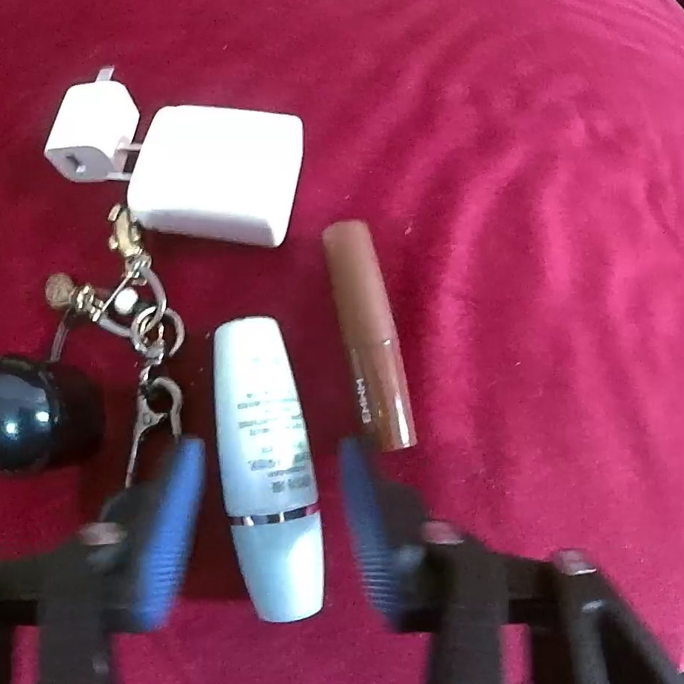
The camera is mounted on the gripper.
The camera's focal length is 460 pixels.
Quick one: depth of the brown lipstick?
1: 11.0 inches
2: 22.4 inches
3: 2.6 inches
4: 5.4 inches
4
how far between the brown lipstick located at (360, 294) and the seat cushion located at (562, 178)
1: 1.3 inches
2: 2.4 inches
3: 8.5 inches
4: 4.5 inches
4
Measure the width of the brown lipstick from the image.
0.6 inches
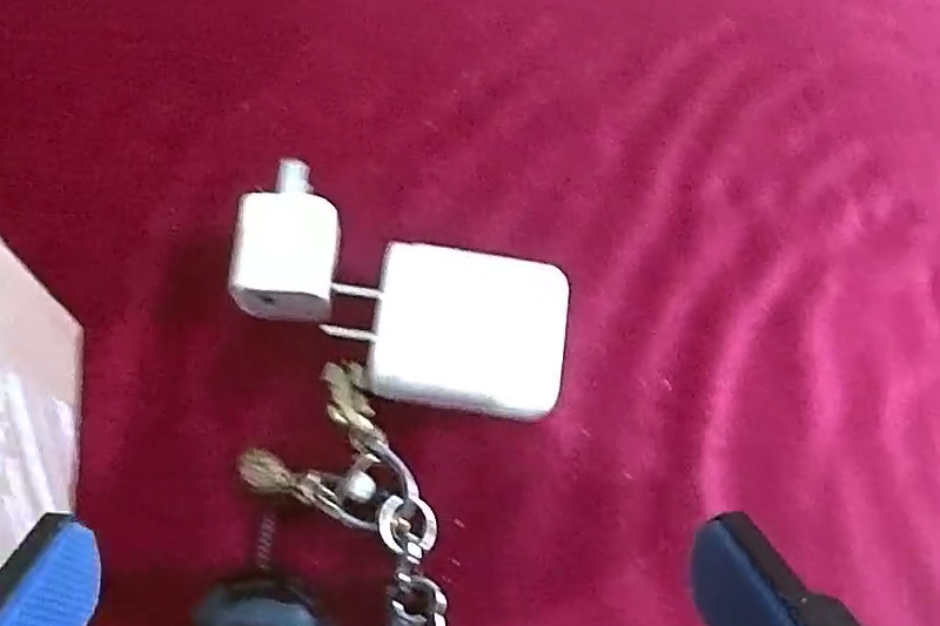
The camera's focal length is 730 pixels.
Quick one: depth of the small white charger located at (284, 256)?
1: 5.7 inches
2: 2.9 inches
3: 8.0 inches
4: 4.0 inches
3
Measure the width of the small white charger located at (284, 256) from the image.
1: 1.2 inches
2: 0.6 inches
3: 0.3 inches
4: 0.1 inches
1
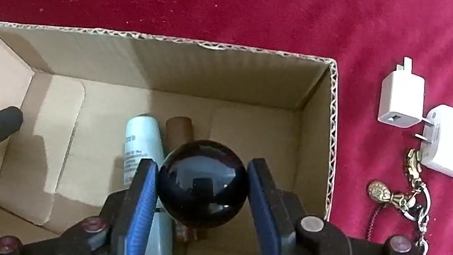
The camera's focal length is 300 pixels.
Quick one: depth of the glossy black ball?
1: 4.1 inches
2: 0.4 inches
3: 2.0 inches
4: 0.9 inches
1
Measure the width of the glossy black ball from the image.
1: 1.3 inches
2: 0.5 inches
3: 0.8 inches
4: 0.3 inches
1
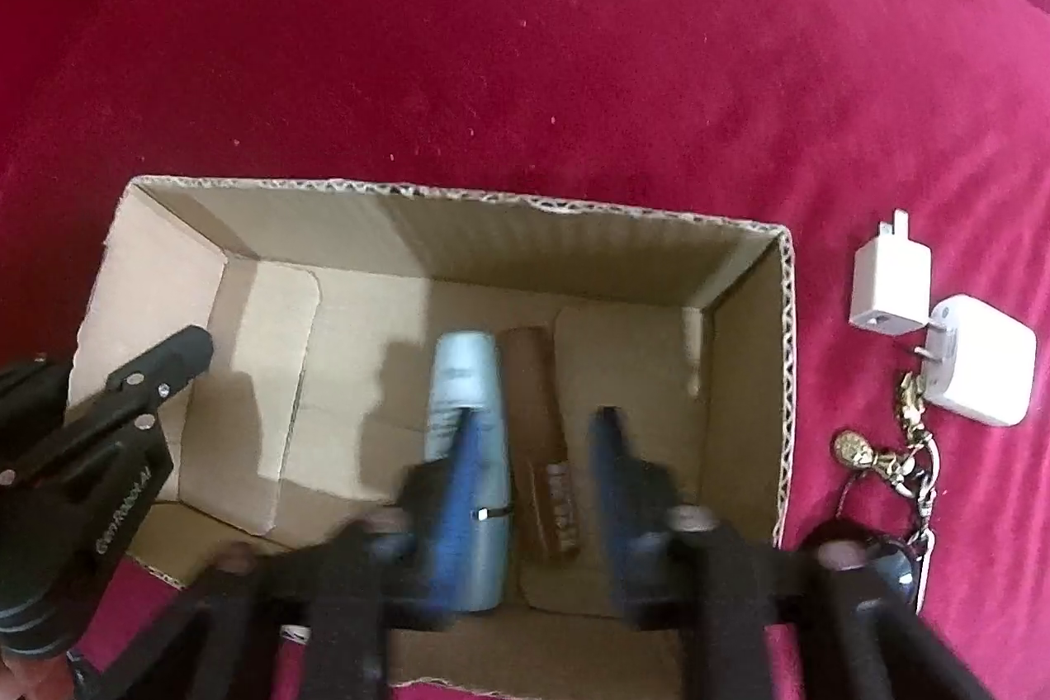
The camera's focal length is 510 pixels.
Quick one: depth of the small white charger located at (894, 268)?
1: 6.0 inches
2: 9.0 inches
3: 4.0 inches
1
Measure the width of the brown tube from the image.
0.7 inches
